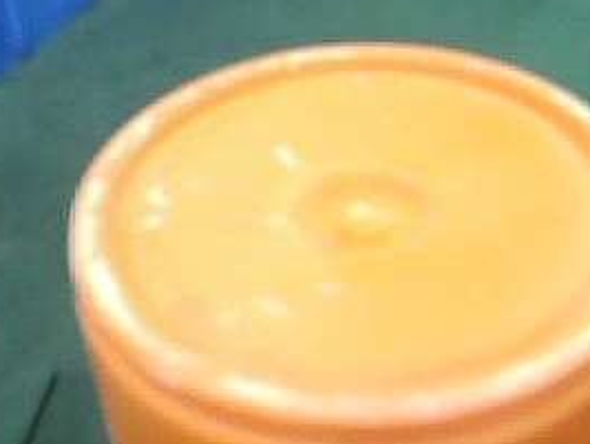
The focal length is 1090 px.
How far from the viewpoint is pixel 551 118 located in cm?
8.8

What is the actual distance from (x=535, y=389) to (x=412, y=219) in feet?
0.051

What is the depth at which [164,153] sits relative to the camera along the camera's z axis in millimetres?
86

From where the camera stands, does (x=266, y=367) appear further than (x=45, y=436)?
No

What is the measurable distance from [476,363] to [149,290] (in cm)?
2.2

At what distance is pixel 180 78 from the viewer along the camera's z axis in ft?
1.998

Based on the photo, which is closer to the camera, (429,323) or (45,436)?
(429,323)

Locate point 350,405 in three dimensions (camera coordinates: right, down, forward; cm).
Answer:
(0.3, 1.1, 6.8)

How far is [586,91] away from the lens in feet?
1.851

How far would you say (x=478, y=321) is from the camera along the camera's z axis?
0.236ft

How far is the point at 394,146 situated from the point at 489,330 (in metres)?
0.019

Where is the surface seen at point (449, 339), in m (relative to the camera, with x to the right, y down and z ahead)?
(0.010, 0.008, 0.071)

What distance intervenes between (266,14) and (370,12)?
0.207 ft

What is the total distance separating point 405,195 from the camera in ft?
0.264

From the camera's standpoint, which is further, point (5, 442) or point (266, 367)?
point (5, 442)

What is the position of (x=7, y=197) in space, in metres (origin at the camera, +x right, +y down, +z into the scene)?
(-0.138, -0.012, 0.539)

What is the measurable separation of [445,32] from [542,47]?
0.188ft

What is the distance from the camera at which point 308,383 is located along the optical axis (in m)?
0.069

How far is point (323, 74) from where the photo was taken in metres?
0.092

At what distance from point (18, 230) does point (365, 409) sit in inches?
18.48

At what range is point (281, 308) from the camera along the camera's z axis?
0.073m
